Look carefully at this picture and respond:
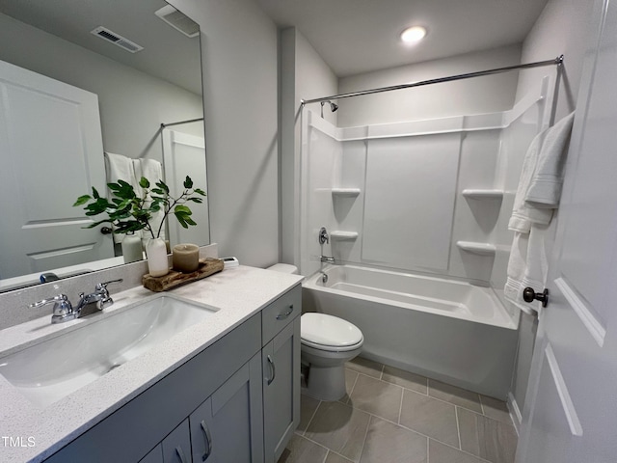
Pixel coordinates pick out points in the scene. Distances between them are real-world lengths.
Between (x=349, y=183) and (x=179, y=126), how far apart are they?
1907 mm

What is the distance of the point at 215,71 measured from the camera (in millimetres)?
1404

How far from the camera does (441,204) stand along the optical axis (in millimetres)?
2404

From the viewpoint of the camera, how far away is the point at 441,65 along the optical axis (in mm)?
2303

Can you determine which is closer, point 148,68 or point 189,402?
point 189,402

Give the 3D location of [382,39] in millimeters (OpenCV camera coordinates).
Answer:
(586, -1529, 1972)

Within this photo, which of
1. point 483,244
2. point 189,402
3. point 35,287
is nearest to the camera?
point 189,402

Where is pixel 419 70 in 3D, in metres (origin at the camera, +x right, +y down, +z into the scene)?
(1.06, -1.53, 2.36)

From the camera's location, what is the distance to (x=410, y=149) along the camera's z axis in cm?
247

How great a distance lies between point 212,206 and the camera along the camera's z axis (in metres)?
1.45

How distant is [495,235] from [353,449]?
2.05m

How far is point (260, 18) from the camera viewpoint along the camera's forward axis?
1.67 meters

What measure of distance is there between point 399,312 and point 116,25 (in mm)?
2169

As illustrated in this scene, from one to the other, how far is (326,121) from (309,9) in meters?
0.88

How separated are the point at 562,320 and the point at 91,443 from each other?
116 cm

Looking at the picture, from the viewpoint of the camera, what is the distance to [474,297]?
2.22 m

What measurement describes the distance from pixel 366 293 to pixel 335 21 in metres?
2.38

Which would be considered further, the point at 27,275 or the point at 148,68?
the point at 148,68

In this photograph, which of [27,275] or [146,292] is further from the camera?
[146,292]

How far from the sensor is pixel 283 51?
6.18 ft

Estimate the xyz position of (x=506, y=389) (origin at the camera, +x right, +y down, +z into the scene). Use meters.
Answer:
(1.27, 1.01, 1.59)

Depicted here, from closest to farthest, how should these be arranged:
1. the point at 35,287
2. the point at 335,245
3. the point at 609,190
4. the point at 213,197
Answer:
the point at 609,190, the point at 35,287, the point at 213,197, the point at 335,245

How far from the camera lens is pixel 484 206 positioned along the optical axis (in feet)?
7.42
